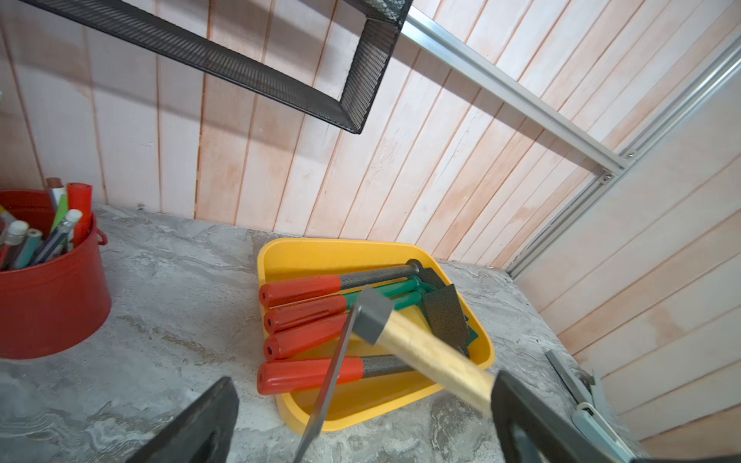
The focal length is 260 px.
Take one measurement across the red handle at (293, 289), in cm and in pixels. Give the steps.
Real size ~ 10.6 cm
Opposite edges: (259, 297), (340, 280)
Apparent size = sqrt((340 - 259)**2 + (297 - 280)**2) = 83 px
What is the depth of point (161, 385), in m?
0.266
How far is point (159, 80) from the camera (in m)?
0.340
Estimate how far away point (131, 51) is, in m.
0.315
